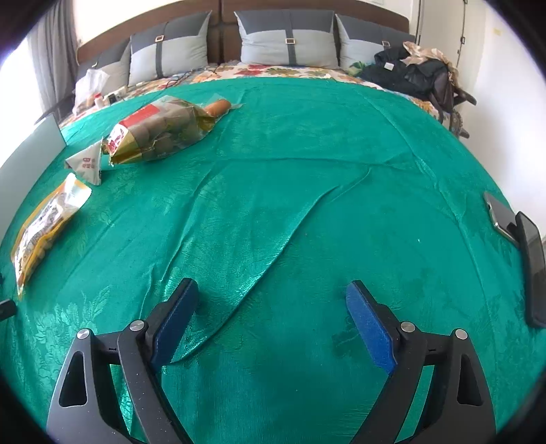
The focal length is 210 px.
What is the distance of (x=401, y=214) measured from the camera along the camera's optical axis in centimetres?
15.1

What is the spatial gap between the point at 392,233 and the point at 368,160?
0.10 metres

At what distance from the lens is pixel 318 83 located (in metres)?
0.39

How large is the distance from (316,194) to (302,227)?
0.116 feet

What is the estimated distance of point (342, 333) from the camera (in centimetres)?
10.0

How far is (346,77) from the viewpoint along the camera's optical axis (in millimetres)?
787

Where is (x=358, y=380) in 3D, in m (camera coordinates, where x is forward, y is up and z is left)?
(0.082, -0.082, -0.047)

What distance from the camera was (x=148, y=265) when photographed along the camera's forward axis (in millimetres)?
125

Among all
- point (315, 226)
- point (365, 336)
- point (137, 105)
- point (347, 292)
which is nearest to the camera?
point (365, 336)

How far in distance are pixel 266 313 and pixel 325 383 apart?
5.1cm

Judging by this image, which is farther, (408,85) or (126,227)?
(408,85)

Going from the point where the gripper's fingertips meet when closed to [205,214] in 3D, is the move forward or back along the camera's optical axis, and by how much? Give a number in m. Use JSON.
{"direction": "forward", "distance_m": 0.022}

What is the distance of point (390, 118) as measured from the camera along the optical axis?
0.28 metres

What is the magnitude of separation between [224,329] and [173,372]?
0.131 feet

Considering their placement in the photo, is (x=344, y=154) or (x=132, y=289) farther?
(x=344, y=154)

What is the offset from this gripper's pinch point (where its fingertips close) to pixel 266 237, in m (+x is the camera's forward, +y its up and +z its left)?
(0.010, 0.029, 0.003)

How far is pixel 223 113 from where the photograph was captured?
0.851 ft

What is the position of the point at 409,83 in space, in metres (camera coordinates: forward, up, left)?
(0.712, 0.730, -0.717)

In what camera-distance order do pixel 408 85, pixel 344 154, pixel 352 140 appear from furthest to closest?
1. pixel 408 85
2. pixel 352 140
3. pixel 344 154

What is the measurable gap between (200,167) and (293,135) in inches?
4.35

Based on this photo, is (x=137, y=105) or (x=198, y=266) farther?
(x=137, y=105)

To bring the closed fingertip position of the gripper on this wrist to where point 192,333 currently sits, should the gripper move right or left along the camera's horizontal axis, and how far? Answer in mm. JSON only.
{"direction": "left", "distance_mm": 44}

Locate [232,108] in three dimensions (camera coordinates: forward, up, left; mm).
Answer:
(282, 180, 58)

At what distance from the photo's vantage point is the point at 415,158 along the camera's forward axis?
0.683ft

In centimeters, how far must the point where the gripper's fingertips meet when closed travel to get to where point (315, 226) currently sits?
4.9

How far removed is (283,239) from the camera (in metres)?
0.14

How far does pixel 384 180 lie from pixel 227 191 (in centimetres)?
14.5
